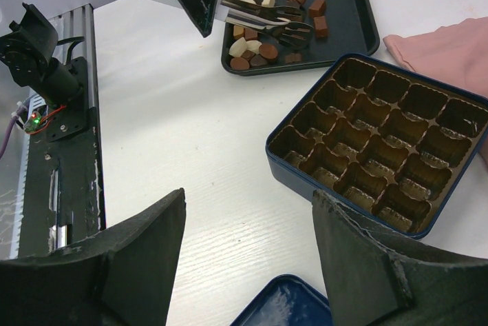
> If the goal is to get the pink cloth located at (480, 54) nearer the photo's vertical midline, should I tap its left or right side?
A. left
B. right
B
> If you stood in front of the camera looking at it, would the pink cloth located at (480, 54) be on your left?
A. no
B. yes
B
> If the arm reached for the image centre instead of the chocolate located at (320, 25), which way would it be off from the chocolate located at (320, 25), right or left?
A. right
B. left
B
